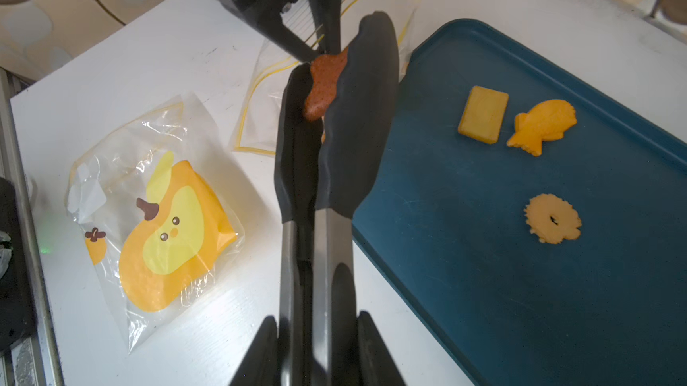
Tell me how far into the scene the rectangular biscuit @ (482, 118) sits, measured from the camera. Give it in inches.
Approximately 10.5 inches.

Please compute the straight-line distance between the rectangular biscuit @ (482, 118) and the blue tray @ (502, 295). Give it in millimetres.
154 millimetres or so.

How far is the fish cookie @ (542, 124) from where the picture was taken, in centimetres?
It's 25.0 centimetres away.

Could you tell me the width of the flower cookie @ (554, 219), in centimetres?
4.3 centimetres, roughly.

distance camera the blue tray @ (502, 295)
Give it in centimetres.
Estimated at 22.4 centimetres.

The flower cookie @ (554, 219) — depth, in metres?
It's about 0.235 metres away.

